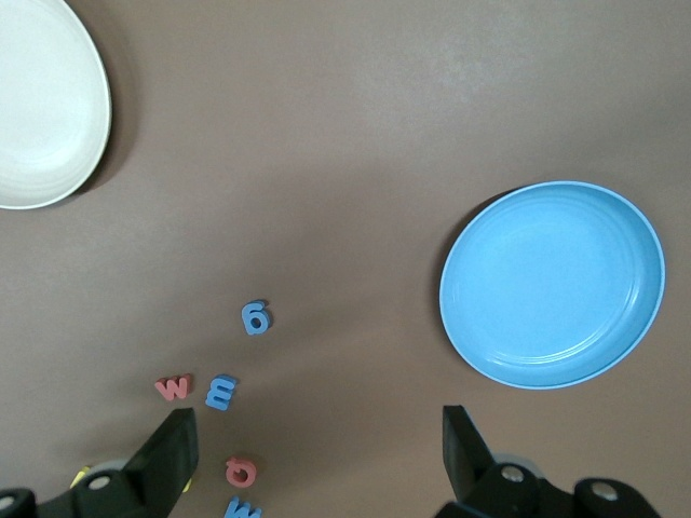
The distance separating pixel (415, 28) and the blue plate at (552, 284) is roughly 26cm.
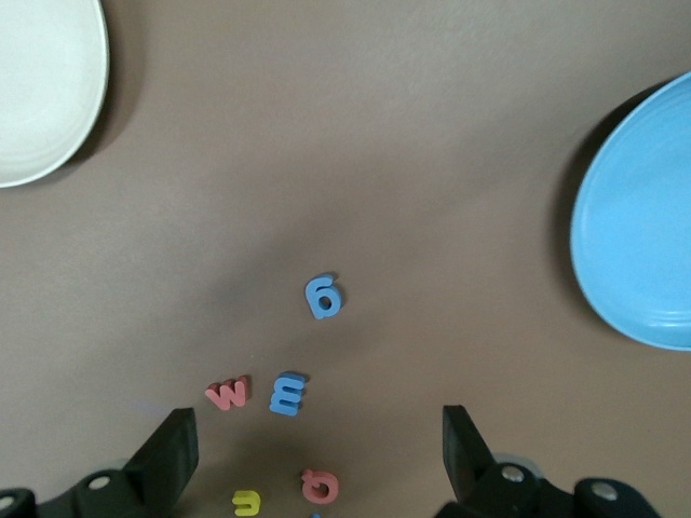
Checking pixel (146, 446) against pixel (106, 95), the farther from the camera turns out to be pixel (106, 95).
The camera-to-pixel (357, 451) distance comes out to 37cm.
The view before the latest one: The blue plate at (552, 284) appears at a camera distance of 39cm.
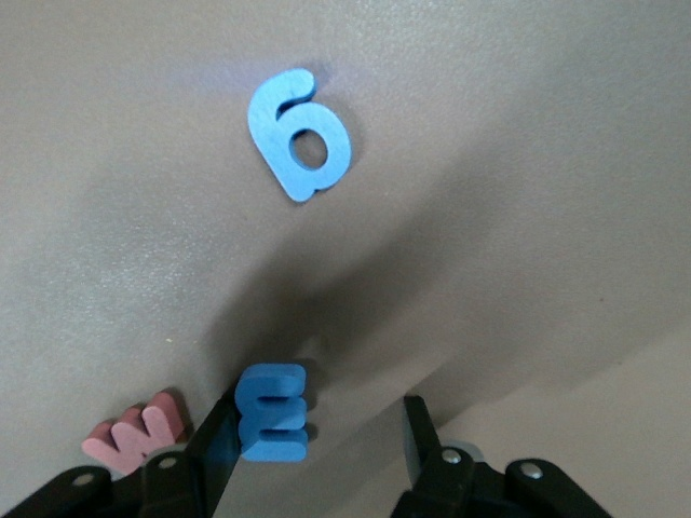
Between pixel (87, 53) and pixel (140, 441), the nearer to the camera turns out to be pixel (87, 53).
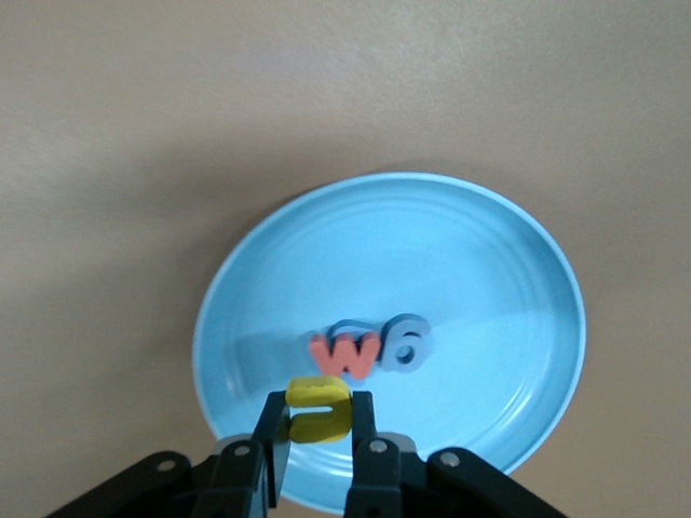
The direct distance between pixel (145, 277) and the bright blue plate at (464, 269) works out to 16cm.
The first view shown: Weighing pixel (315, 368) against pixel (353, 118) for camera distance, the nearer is pixel (353, 118).
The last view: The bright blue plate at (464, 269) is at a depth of 22cm.
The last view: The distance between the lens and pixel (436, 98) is 19cm.
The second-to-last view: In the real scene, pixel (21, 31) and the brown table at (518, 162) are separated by 14cm, point to point.
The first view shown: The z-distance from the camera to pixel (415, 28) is 34cm.
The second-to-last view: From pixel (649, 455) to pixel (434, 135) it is 15cm.
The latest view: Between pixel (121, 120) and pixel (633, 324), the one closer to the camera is pixel (121, 120).
